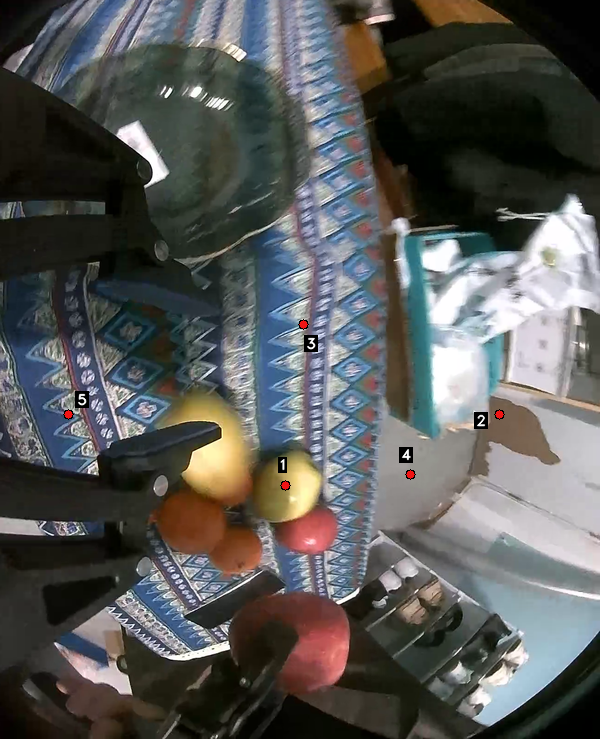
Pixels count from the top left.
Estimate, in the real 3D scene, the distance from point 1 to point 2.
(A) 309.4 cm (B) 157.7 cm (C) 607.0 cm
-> B
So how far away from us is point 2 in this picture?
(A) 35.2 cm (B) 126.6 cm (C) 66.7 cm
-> B
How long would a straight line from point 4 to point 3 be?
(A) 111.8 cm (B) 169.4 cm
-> A
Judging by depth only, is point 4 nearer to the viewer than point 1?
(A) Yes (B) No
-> B
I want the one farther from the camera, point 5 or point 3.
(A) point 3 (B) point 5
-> A
